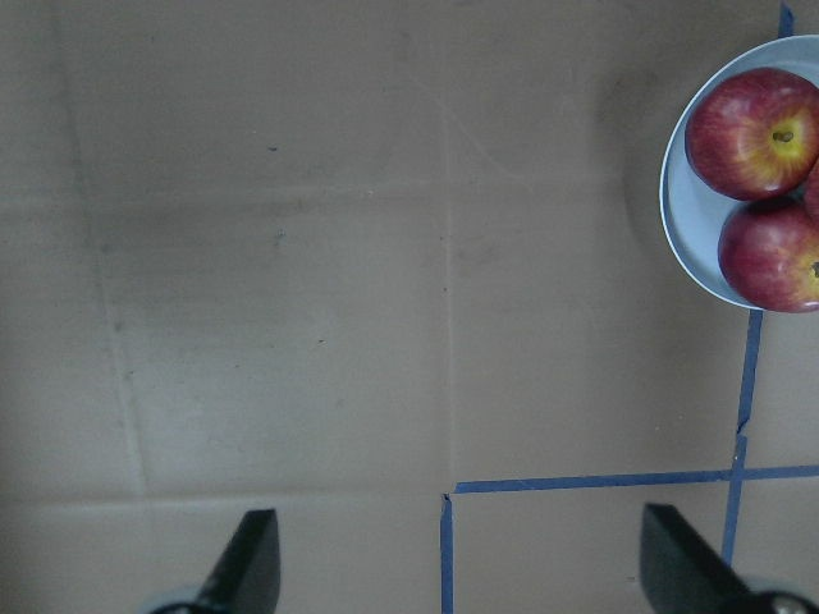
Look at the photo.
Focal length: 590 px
> How far are the gripper fingertips from the apple at (751, 133)?
A) 12 inches B) 24 inches C) 6 inches
A)
